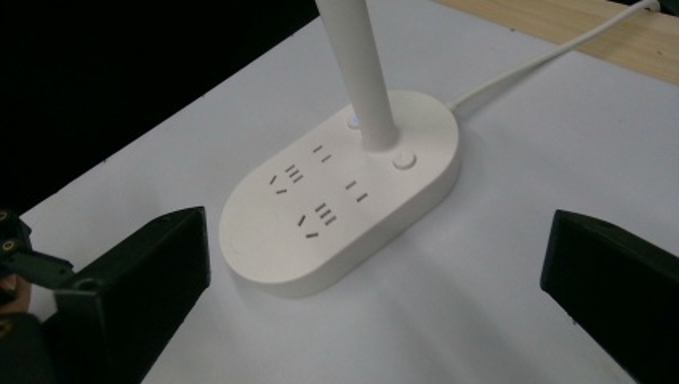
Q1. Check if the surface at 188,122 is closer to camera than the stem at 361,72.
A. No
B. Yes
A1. A

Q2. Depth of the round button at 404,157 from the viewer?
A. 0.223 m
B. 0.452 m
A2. A

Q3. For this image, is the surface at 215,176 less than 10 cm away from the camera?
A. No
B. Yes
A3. A

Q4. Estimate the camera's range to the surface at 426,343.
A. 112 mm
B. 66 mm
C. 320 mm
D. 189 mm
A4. D

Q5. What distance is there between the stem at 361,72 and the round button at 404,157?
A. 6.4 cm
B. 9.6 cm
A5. A

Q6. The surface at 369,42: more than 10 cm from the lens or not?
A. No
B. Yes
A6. B

